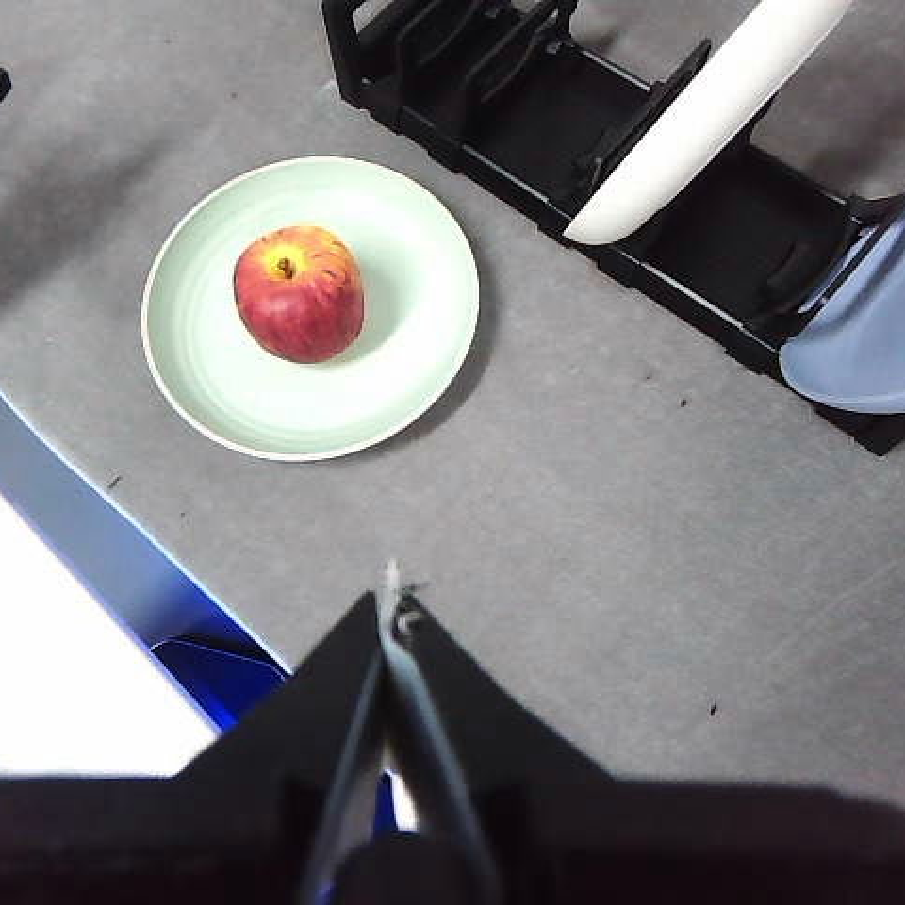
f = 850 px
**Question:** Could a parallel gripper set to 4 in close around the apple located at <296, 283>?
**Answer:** Yes

